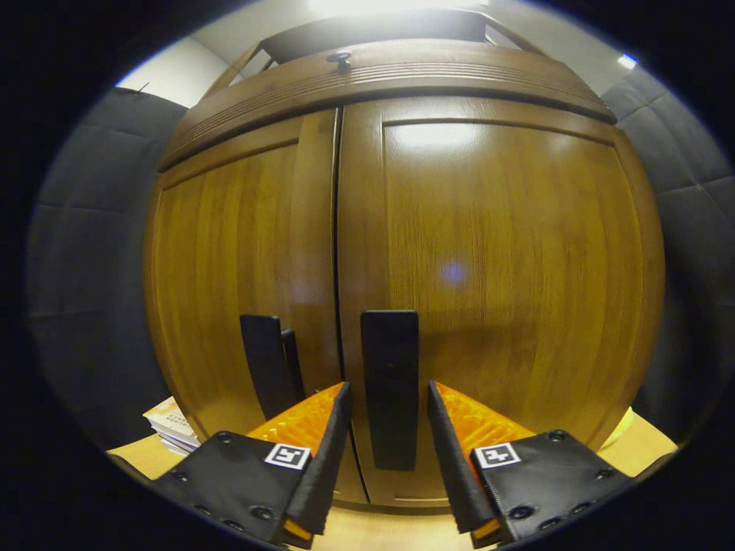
(1) Range to the spot at (469, 155), in metres? Number only.
Solution: 0.132
(2) Find the distance between the spot at (549, 214) and the spot at (445, 259). (Unit: metres) Number only.
Solution: 0.081
(3) Estimate depth: the wooden shoe cabinet at (494, 252). (Unit: metres) Number only.
Solution: 0.134
(4) Is the spot at (224, 315) further back in the scene than the spot at (501, 193)? Reply YES or NO.
Solution: YES
